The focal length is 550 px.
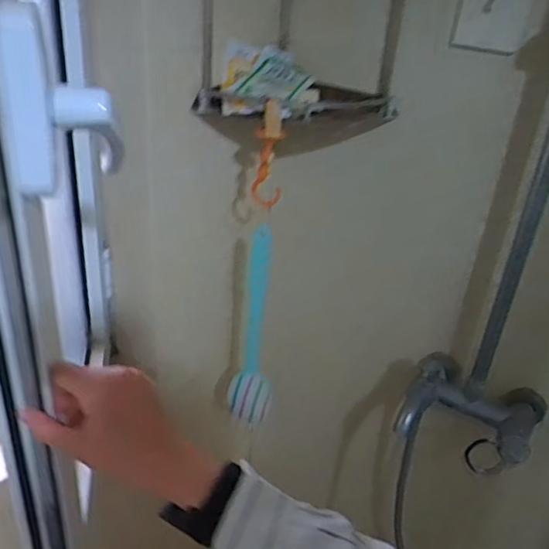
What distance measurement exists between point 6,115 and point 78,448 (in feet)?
0.848

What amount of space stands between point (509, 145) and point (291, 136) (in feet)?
1.248

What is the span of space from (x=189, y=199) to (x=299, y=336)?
1.458 feet

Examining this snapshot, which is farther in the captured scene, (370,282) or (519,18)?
(370,282)

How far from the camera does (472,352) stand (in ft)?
3.002

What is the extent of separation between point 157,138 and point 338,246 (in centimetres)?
40.9

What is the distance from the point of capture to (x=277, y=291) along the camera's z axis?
1196 mm

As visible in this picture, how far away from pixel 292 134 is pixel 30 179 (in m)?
0.721

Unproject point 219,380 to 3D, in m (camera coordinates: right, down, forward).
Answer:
(-0.110, 0.213, 1.110)

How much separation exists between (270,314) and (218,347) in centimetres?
17.4

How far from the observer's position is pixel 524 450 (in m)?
0.870

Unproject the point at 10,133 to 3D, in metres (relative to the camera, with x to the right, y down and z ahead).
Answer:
(-0.162, -0.087, 0.339)

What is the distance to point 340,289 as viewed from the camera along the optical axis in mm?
1091

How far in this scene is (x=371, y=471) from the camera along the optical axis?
119.9 cm

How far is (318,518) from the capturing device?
433 mm

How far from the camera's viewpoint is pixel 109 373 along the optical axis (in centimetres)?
43.7

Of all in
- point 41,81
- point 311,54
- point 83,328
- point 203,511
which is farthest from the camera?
point 311,54

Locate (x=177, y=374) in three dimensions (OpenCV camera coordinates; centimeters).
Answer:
(-17.5, 18.1, 99.5)

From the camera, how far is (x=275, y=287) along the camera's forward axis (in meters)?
1.200

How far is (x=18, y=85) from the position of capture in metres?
0.327

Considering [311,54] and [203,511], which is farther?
[311,54]

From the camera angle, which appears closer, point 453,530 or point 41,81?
point 41,81

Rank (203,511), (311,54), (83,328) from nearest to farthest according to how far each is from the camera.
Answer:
(203,511) → (83,328) → (311,54)
